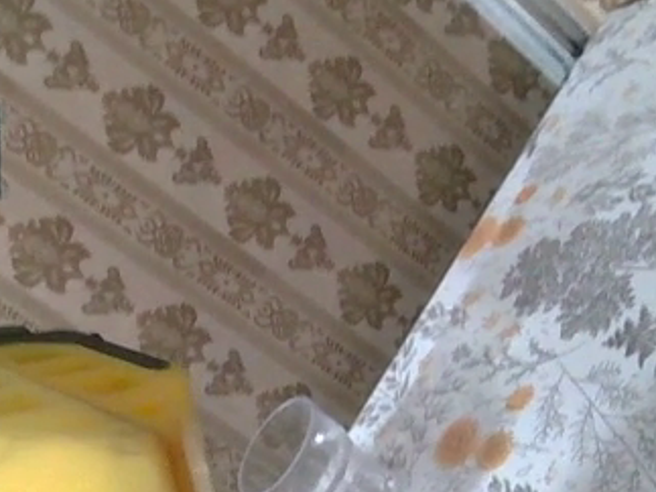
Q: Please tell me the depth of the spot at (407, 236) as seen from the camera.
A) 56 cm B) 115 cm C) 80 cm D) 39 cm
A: C
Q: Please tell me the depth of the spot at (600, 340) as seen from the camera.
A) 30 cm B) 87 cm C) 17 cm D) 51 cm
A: D
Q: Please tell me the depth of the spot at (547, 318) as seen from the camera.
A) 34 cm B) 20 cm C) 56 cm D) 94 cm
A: C
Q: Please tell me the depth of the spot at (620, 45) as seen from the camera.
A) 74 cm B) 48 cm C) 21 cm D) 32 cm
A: A
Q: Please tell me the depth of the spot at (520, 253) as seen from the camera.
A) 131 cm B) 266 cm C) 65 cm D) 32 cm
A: C
